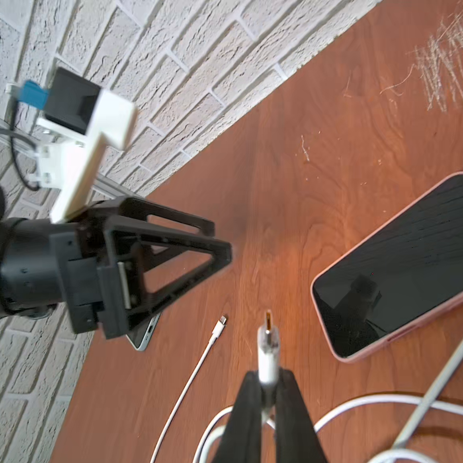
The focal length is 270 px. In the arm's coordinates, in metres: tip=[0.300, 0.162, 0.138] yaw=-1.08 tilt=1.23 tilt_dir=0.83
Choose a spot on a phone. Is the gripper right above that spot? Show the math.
Phone: pixel (460, 237)
Spot straight below the gripper: (407, 414)
Offset right in the picture ≈ 0.064 m
Offset up in the picture ≈ 0.094 m
Picture right, in the arm's axes = (cos(yaw), sin(yaw)) = (cos(-1.08), sin(-1.08)) = (0.471, -0.882)
Picture up, in the arm's axes = (-sin(yaw), cos(yaw)) = (0.882, 0.471)
Move = offset right × picture right + offset up × picture up = 0.064 × (0.471, -0.882) + 0.094 × (0.882, 0.471) = (0.113, -0.012) m
New position = tip + move = (0.300, 0.162) + (0.113, -0.012) = (0.413, 0.150) m
Distance to move = √(0.113² + (-0.012)²) = 0.114 m
Lined up (within 0.02 m)? 0.114 ≥ 0.02, so no
